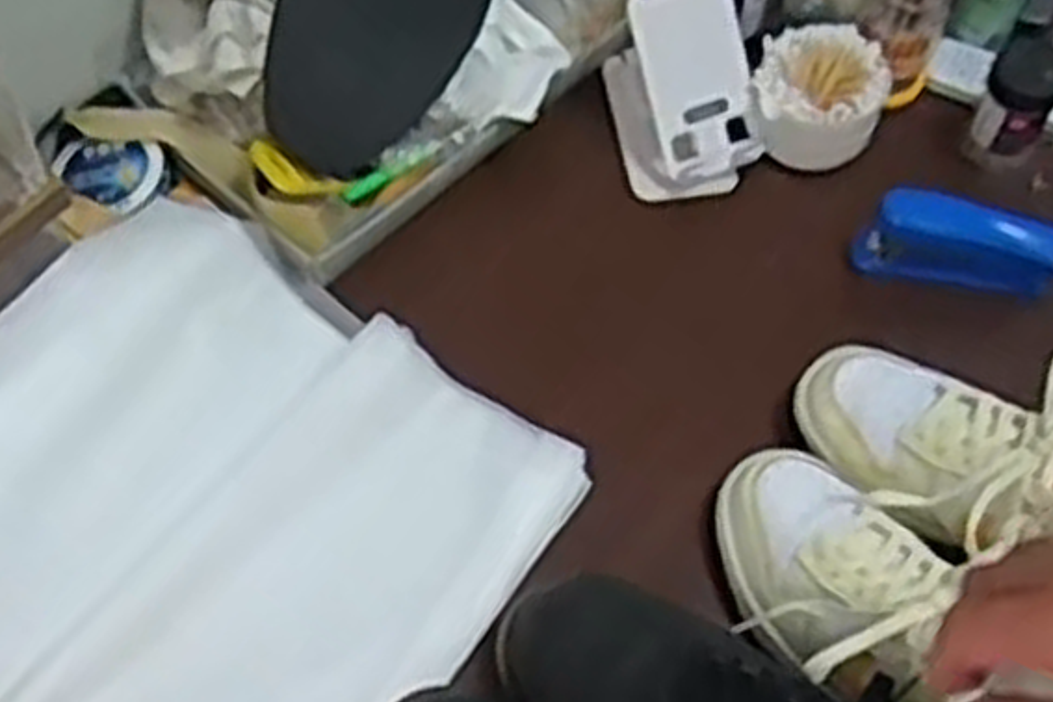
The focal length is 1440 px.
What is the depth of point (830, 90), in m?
0.916
